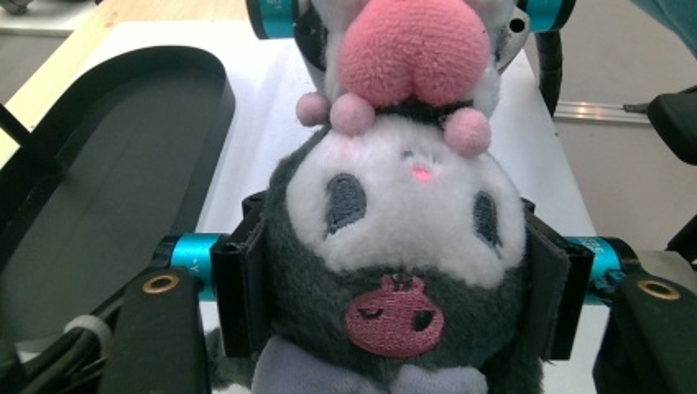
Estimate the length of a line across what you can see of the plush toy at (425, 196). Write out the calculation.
Actual size ≈ 4.7 cm
Endpoints: (267, 196), (518, 196)
Size in pixels = 518 - 267 = 251 px
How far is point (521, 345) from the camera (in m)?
0.071
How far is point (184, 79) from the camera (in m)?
0.380
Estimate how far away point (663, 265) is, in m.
0.368
